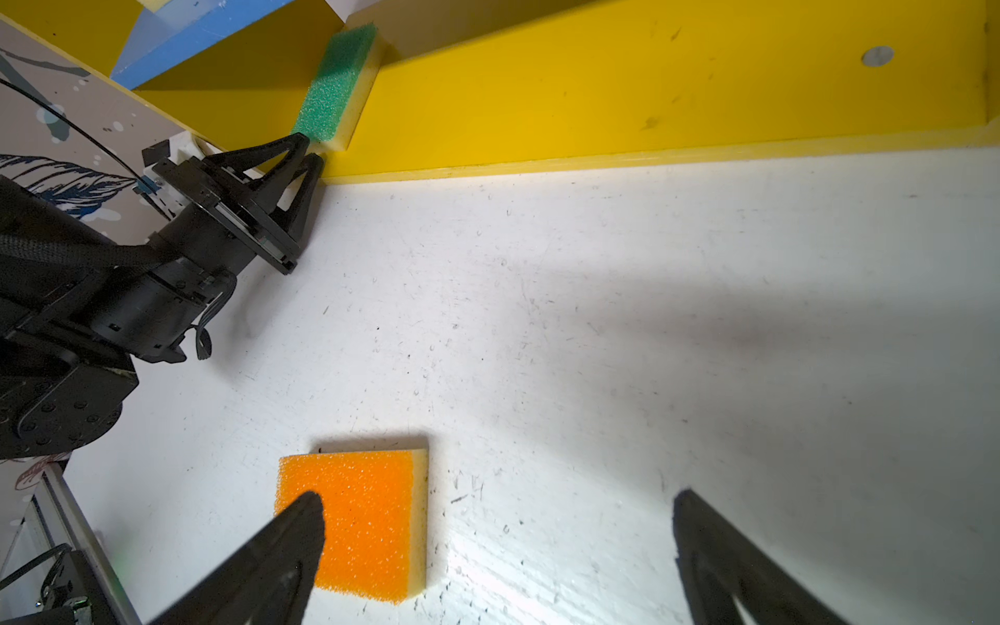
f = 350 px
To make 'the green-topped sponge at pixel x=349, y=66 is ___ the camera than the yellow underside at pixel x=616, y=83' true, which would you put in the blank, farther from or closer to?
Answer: Farther from
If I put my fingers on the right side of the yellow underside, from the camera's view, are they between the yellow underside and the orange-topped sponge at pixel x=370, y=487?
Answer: No
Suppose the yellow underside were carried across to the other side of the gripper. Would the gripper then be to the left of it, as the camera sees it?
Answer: No
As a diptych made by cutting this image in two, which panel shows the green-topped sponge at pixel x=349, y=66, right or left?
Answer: Left
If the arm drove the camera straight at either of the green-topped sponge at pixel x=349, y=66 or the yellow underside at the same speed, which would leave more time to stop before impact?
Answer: The green-topped sponge
